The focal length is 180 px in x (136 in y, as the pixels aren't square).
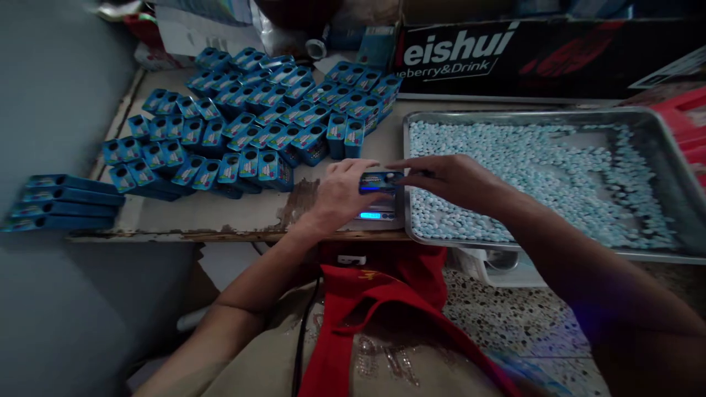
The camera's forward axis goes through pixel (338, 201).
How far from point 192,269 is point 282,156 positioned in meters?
0.844

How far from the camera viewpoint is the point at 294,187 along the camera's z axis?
41.2 centimetres

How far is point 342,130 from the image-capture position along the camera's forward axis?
13.35 inches

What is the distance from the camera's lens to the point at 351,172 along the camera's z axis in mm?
239

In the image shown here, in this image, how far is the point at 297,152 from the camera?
384mm

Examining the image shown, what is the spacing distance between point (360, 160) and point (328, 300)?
0.824 ft

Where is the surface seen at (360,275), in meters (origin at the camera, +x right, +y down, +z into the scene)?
(0.038, 0.173, 0.310)

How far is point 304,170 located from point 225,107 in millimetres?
263

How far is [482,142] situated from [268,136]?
1.554 feet

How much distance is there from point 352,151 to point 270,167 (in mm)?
163

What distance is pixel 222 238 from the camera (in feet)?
1.252

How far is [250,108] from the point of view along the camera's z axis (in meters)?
0.389

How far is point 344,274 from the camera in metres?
0.310

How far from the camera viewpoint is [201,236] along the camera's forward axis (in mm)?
391

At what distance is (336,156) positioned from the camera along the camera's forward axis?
0.410 m

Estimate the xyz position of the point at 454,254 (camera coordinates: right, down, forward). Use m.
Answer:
(0.606, 0.373, 0.924)

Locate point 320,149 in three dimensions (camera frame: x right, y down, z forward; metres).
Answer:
(-0.040, -0.145, 0.376)
